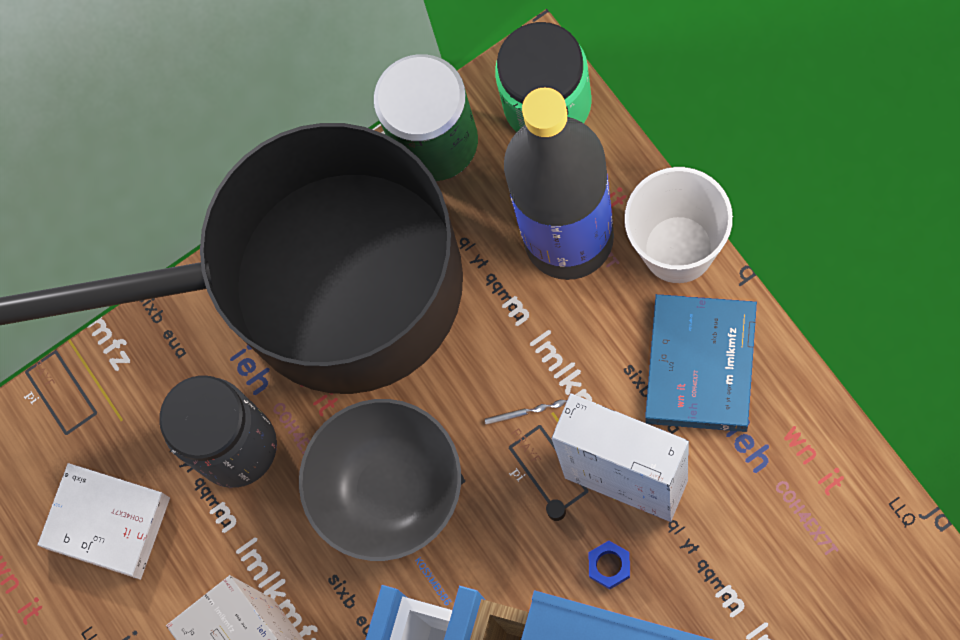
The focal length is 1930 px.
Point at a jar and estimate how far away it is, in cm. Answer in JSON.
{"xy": [217, 431], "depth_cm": 147.6}
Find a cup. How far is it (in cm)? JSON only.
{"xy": [678, 222], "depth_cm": 160.7}
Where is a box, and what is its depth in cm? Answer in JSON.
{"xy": [621, 457], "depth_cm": 139.1}
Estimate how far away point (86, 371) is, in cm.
163.1
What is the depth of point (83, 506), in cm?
157.3
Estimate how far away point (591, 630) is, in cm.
119.3
